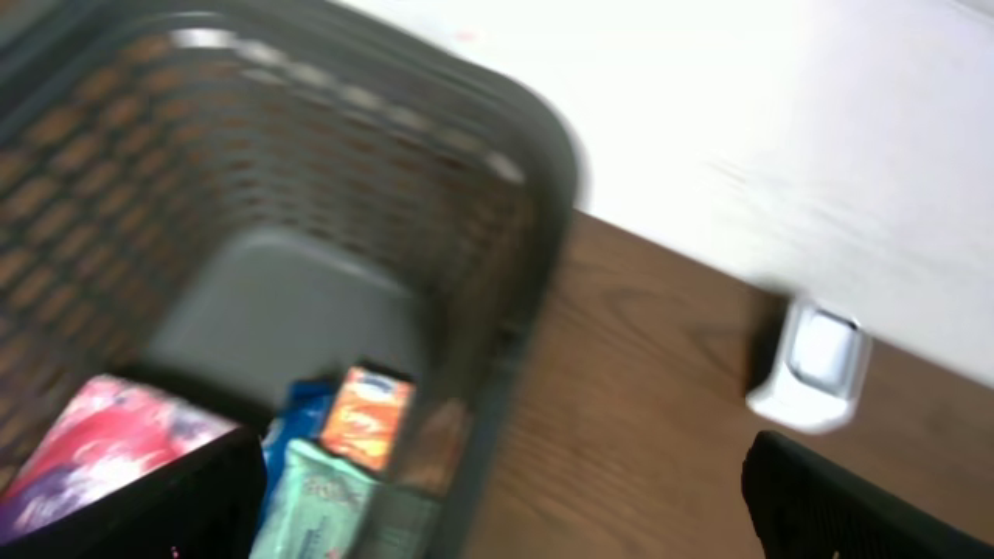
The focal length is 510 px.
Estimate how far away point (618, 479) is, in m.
0.498
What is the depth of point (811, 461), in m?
0.079
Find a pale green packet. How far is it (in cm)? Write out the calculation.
Location: (322, 496)
Edges: (273, 497), (358, 527)
Span in the image = sqrt((358 - 273)^2 + (527 - 497)^2) = 90 px
True span ≈ 6.8 cm
Depth = focal length * true span / span in the image = 510 * 6.8 / 90 = 38.5 cm
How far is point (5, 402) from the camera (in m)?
0.307
